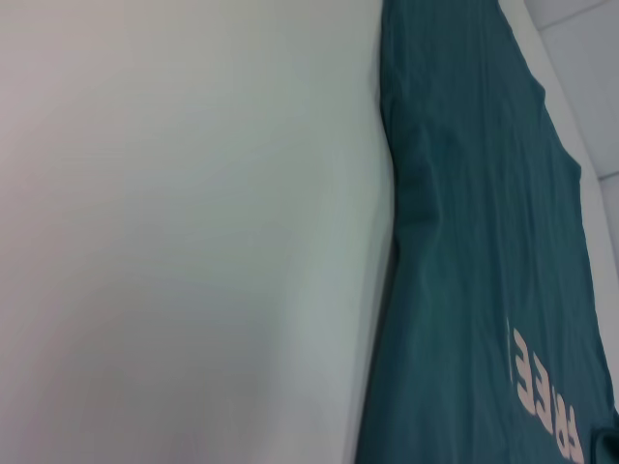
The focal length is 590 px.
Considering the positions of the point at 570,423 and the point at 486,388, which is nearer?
the point at 486,388

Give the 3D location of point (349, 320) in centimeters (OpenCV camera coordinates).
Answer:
(1.8, 3.3, 23.0)

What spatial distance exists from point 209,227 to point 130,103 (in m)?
0.041

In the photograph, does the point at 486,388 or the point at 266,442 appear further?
the point at 486,388

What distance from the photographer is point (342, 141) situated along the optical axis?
0.868 ft

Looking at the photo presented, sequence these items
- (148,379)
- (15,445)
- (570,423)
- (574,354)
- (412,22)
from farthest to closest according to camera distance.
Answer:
(574,354) > (570,423) > (412,22) > (148,379) > (15,445)

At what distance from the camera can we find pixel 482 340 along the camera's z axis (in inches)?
13.47

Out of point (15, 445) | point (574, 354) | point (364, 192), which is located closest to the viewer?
point (15, 445)

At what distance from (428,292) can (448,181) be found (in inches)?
4.17

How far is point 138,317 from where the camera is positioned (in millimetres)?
144

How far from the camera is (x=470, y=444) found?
11.39 inches

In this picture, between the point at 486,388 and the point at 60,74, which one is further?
the point at 486,388

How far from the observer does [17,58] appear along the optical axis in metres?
0.134

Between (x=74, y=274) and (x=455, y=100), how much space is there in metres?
0.357

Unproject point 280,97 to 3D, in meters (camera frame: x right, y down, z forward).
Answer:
(-0.009, -0.054, 0.228)

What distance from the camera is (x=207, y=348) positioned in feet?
0.529

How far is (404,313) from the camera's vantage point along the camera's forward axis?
0.261 meters

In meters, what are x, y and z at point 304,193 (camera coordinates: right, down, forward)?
(0.000, -0.016, 0.225)

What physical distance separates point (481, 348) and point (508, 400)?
0.148 ft

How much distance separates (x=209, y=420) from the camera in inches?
6.12

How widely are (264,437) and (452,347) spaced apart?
0.153 meters

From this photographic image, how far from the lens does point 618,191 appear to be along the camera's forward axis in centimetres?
113.4

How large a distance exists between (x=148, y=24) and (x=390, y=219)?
0.497 feet
